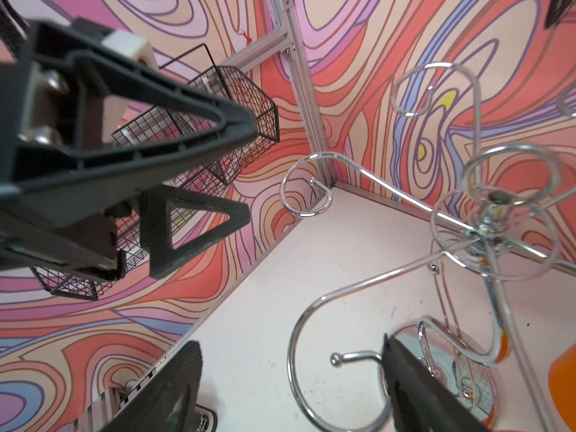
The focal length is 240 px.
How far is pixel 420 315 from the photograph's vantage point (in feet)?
1.355

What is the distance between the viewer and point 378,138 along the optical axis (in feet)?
1.792

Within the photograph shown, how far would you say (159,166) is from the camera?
88 mm

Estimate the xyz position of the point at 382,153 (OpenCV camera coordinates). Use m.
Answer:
(0.220, -0.136, 0.564)

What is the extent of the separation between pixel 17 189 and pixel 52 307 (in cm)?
52.0

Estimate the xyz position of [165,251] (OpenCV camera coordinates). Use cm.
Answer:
(-8.8, 2.4, 17.3)

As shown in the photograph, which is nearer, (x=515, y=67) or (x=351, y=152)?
(x=515, y=67)

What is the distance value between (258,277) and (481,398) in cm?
43.4

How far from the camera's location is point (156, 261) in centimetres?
17.0

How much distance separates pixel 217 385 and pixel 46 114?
0.503 m

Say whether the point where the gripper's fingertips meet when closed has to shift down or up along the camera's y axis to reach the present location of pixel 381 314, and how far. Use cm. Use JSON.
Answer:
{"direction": "down", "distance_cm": 11.6}

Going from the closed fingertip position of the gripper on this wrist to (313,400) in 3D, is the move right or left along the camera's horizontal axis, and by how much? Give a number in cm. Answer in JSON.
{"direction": "right", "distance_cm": 4.3}

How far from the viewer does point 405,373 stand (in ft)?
0.248

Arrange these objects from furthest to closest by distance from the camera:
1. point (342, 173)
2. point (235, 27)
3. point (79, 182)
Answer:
point (342, 173)
point (235, 27)
point (79, 182)

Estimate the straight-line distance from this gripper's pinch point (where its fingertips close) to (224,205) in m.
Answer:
0.121

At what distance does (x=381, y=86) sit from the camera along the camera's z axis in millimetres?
468

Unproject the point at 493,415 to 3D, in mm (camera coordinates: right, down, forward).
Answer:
(253, 231, 298)

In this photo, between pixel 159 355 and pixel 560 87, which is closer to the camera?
pixel 560 87

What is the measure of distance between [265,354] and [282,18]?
0.621m

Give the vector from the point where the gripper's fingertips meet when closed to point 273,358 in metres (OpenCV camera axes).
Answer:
(-0.025, 0.199, 0.357)

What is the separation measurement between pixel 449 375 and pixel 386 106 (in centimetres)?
44.0

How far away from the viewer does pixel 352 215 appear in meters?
0.617

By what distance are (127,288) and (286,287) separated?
1.074 ft

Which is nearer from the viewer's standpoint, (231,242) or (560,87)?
(560,87)

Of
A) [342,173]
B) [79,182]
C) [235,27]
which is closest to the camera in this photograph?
[79,182]

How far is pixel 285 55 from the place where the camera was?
21.18 inches

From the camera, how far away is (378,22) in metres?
0.403
